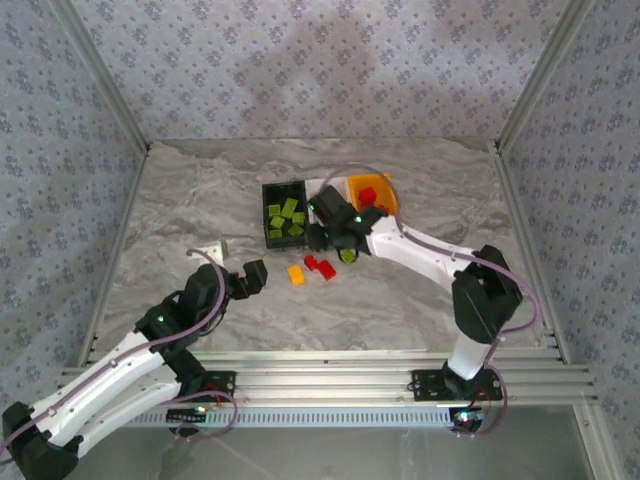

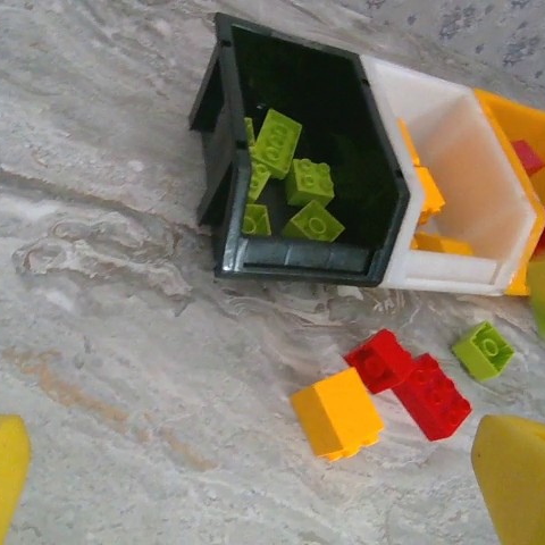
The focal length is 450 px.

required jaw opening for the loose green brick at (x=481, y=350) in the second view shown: 3.9 cm
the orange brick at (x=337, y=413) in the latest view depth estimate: 24.6 cm
